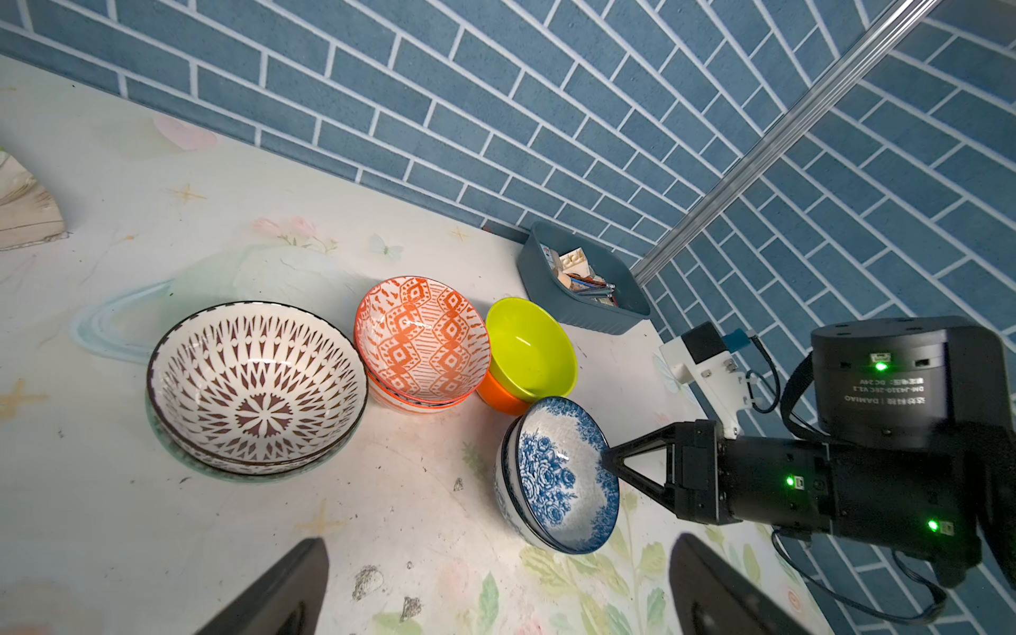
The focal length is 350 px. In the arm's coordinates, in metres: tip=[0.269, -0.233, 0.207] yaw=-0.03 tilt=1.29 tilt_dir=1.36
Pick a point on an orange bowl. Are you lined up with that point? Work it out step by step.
Orange bowl: at (492, 391)
Where the gripper would land if lowered vertically: (323, 632)
Offset right in the picture ≈ 0.093 m
Offset up in the picture ≈ 0.177 m
Picture right, in the arm's axes = (cos(yaw), sin(yaw)) = (cos(-0.03), sin(-0.03)) = (1.000, -0.030)
Picture up, in the arm's axes = (-sin(yaw), cos(yaw)) = (0.030, 1.000)
Move = offset right · picture right + offset up · picture up = 0.093 · (1.000, -0.030) + 0.177 · (0.030, 1.000) = (0.098, 0.174) m
New position = tip + move = (0.269, -0.233) + (0.098, 0.174) = (0.367, -0.059) m
Distance to move = √(0.098² + 0.174²) = 0.200 m
Lined up (within 0.02 m)? 0.200 ≥ 0.02, so no
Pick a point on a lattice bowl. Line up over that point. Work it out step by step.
Lattice bowl: at (255, 371)
Where the gripper would land if lowered vertically: (323, 632)
Offset right in the picture ≈ -0.096 m
Offset up in the picture ≈ 0.133 m
Picture right, in the arm's axes = (cos(yaw), sin(yaw)) = (cos(-0.03), sin(-0.03)) = (1.000, -0.030)
Picture up, in the arm's axes = (-sin(yaw), cos(yaw)) = (0.030, 1.000)
Move = offset right · picture right + offset up · picture up = -0.096 · (1.000, -0.030) + 0.133 · (0.030, 1.000) = (-0.092, 0.136) m
New position = tip + move = (0.269, -0.233) + (-0.092, 0.136) = (0.177, -0.097) m
Distance to move = √((-0.092)² + 0.136²) = 0.164 m
Lined up already (within 0.02 m)? 0.164 ≥ 0.02, so no
